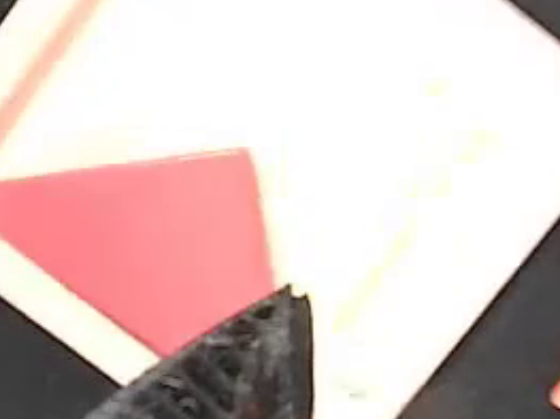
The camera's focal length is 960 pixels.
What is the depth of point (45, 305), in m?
0.224
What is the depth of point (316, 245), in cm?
22.5
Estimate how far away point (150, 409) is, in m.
0.103
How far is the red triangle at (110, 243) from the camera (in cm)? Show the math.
Real size ~ 3.8 cm
Endpoints: (102, 167), (120, 327)
Size in the image = sqrt((120 - 102)**2 + (327 - 167)**2) = 161 px
Depth = focal length * real size / size in the image = 960 * 3.8 / 161 = 22.7 cm
